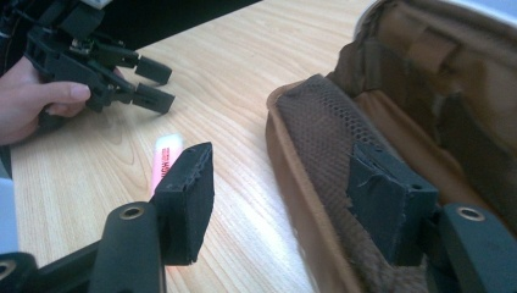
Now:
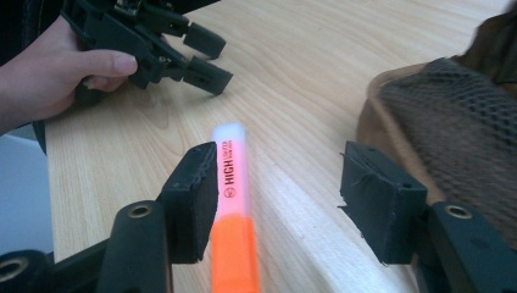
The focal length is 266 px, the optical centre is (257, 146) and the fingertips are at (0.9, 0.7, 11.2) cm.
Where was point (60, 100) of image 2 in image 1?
[25, 126]
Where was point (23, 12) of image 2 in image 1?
out of view
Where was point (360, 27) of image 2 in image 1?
[285, 53]
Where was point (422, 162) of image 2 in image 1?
[300, 159]
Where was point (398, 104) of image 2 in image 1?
[286, 109]
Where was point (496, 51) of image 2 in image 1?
[358, 68]
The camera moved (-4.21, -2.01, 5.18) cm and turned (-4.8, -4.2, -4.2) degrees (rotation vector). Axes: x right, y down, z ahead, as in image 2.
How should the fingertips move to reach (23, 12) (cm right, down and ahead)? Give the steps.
Same point in image 1: out of view, so can't triangulate
Depth by eye ≈ 22.6 cm
Right of the camera = (x - centre x) · depth / focal length = (23 - 257) · 22.6 / 266 = -19.9 cm
Down from the camera = (y - centre y) · depth / focal length = (12 - 146) · 22.6 / 266 = -11.4 cm
From the fingertips = (right, down, depth) - fingertips = (-19.9, -11.4, 22.6) - (0.9, 0.7, 11.2) = (-20.8, -12.1, 11.4) cm
Between the fingers? no
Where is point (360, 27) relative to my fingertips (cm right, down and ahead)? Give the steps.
Same point in image 1: (285, 53)
Lens distortion: small
With the camera's turn undone = (285, 53) rotated by (4.8, 4.2, 4.2) degrees = (314, 29)
Parallax in x = 314 - 360 = -46 px
Pixels from centre = 314 - 257 = 57 px
Depth = (focal length · move right - pixels from centre · move ahead) / parallax = (266 · (-4.21) - 57 · 5.18) / (-46) = (-1119.86 - 295.26) / (-46) = -1415.12 / (-46) = 30.8 cm
Right of the camera = (x - centre x) · depth / focal length = (360 - 257) · 30.8 / 266 = 11.9 cm
Down from the camera = (y - centre y) · depth / focal length = (27 - 146) · 30.8 / 266 = -13.8 cm
From the fingertips = (right, down, depth) - fingertips = (11.9, -13.8, 30.8) - (0.9, 0.7, 11.2) = (11.0, -14.5, 19.6) cm
Between the fingers? no
